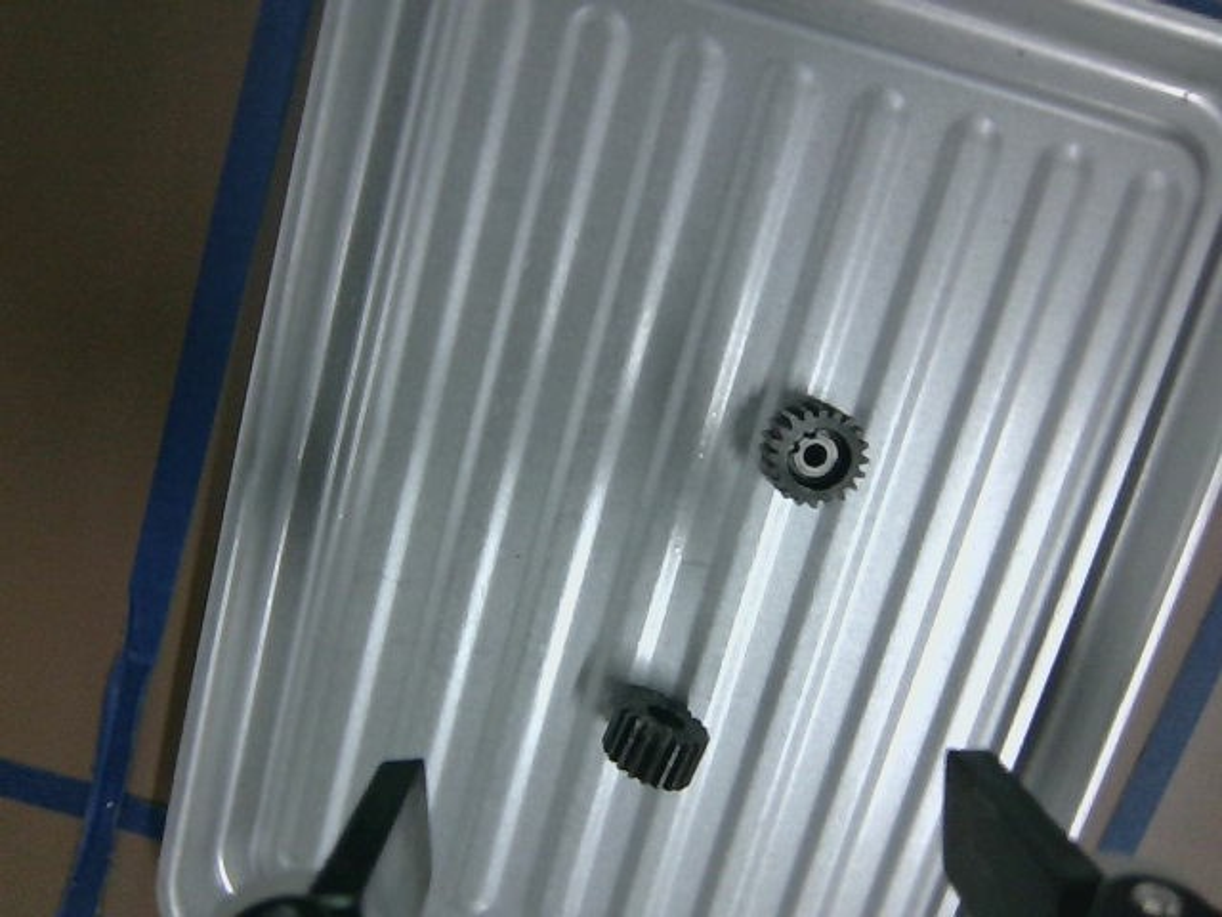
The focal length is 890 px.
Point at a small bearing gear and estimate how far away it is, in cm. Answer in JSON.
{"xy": [812, 449], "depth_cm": 18.9}
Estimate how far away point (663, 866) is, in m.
0.216
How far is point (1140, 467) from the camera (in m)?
0.198
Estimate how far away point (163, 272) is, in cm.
18.9
